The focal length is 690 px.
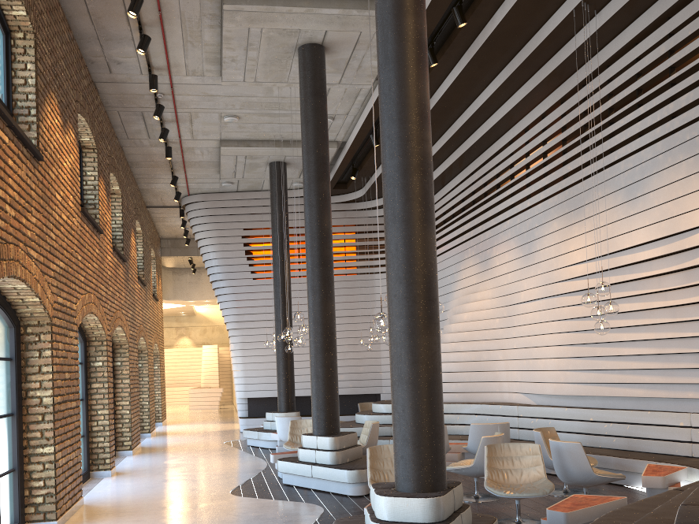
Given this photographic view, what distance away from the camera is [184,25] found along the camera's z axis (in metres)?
9.42

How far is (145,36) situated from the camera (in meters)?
9.31

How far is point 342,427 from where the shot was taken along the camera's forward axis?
39.2 ft

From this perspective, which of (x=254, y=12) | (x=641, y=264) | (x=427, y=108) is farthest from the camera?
(x=254, y=12)

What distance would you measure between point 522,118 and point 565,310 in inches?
129

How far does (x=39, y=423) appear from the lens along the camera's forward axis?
710 cm

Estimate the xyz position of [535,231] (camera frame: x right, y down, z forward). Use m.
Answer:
(2.80, -0.45, 10.73)

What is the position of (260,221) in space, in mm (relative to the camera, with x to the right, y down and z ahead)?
(-2272, -1008, 17859)

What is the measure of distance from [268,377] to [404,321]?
13135 mm

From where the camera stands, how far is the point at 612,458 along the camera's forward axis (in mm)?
8565

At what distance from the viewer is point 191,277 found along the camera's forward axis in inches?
1182

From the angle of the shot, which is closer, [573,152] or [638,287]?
[638,287]

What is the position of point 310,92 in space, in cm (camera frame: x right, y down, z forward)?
(-53, -227, 971)

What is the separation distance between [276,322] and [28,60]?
8.20m

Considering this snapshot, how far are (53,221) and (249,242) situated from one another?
1019 centimetres

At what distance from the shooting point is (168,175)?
52.8 ft

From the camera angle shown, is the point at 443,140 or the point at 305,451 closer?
the point at 305,451

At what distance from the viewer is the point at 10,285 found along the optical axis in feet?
21.0

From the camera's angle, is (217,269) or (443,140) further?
(217,269)

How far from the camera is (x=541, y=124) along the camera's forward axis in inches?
427

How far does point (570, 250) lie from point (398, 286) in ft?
17.7

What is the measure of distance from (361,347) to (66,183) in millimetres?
10160

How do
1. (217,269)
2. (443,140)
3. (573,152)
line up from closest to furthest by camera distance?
(573,152), (443,140), (217,269)
